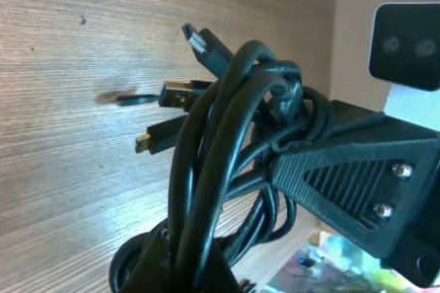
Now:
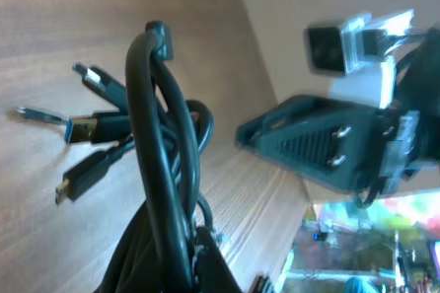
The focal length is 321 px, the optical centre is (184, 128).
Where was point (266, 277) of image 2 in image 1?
[254, 283]
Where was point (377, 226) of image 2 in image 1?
[367, 275]
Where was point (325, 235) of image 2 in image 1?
[311, 262]
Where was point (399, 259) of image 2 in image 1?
out of view
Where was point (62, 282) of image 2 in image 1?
[61, 212]
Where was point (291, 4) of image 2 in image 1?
hidden
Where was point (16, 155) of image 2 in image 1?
[59, 63]
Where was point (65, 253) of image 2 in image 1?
[74, 183]
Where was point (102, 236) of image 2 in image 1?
[115, 181]
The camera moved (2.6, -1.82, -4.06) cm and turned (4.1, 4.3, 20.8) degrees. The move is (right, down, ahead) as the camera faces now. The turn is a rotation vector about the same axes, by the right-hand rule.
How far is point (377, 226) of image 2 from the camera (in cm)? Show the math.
Same point in image 1: (367, 275)
Lens distortion: small
Without the rotation = (367, 275) rotated by (-4.1, -4.3, -20.8) degrees = (384, 226)
Disparity in x = 384 − 377 = 7 px, too small to triangulate
Depth by eye ≈ 228.5 cm
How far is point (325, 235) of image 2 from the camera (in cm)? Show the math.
Same point in image 1: (311, 262)
Lens distortion: small
Without the rotation = (311, 262) rotated by (-4.1, -4.3, -20.8) degrees = (330, 234)
Disparity in x = 330 − 325 = 5 px, too small to triangulate
Depth by eye ≈ 248.8 cm
